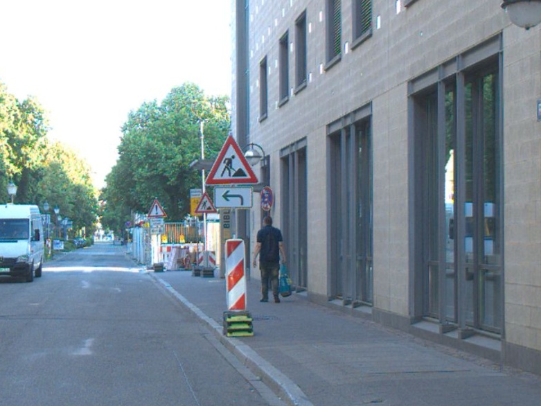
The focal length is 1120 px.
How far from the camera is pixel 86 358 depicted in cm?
1384

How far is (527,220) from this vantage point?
1192cm

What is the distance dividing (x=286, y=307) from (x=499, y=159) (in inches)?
340

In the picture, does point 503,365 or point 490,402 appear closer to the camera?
point 490,402

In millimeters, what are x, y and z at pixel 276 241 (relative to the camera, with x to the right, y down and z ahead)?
(108, 782, 24233)

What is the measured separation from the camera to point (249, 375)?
42.0ft

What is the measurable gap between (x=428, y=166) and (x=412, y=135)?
0.48 m

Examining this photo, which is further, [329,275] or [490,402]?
[329,275]

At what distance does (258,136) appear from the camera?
3246cm

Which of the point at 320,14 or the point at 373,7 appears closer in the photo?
the point at 373,7

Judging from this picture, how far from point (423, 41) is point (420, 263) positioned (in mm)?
2972

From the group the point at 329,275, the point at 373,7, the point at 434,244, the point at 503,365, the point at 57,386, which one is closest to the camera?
the point at 57,386

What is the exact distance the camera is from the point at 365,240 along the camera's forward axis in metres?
20.0

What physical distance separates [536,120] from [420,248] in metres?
4.81

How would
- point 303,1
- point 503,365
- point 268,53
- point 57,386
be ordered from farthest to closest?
point 268,53, point 303,1, point 503,365, point 57,386

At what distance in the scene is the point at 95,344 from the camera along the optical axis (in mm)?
15613

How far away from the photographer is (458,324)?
1474 centimetres

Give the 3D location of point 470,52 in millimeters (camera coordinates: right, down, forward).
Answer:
(2377, -1721, 13877)

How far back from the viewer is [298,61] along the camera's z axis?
25891 millimetres

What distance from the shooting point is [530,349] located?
38.9 ft

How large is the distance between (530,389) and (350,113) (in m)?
10.4

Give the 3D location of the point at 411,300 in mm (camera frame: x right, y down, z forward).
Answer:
(1988, 1329, 16314)

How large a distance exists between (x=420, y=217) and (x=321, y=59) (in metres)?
7.48
